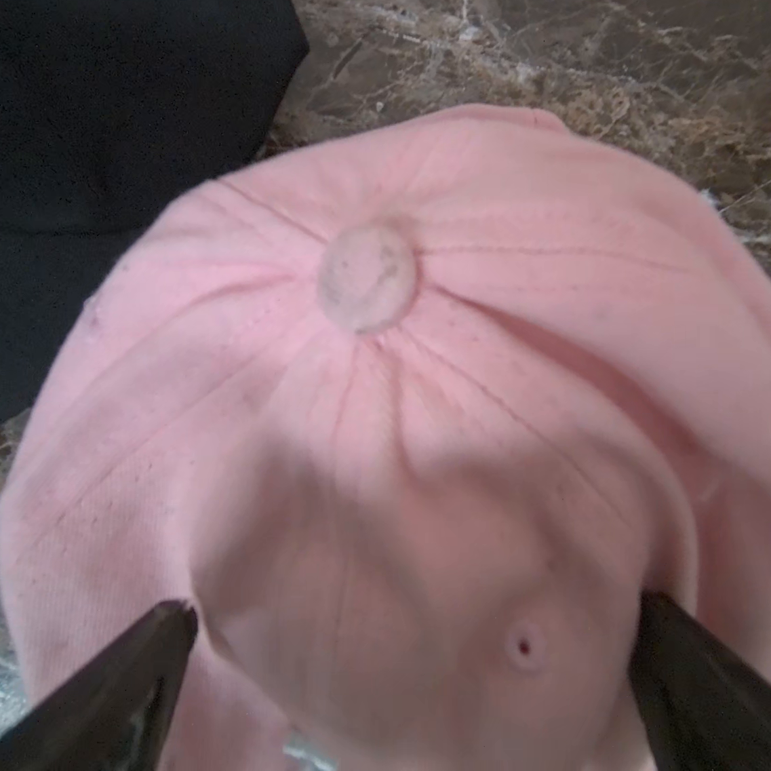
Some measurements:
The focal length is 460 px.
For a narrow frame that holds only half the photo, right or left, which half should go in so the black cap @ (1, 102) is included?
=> left
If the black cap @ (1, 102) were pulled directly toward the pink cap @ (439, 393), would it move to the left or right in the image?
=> right
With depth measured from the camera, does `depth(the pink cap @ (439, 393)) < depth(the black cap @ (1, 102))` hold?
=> yes
